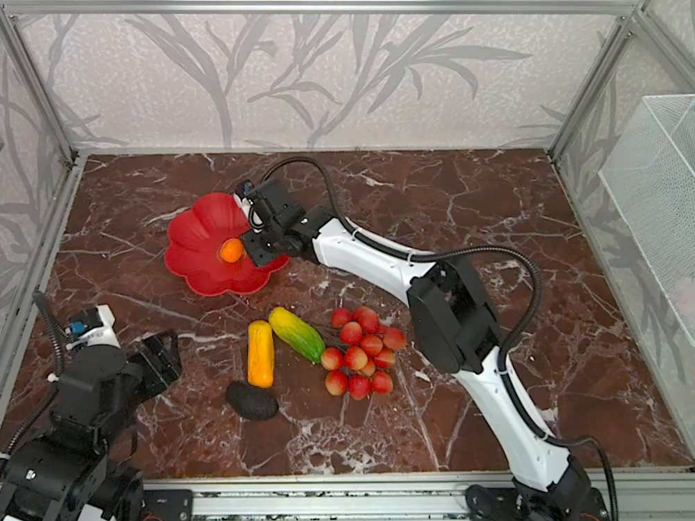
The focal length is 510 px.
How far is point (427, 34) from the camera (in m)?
1.05
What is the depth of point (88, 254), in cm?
105.4
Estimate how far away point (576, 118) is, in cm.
117.8
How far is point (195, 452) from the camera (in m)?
0.82
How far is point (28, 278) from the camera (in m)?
1.07
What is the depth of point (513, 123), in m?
1.23
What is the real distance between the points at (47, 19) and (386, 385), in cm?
92.9
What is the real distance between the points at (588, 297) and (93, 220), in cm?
102.0
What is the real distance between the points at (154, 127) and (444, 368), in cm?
87.4
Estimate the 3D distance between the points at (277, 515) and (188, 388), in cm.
24.4
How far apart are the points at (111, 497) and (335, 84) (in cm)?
86.1
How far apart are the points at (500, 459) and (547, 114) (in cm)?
77.8
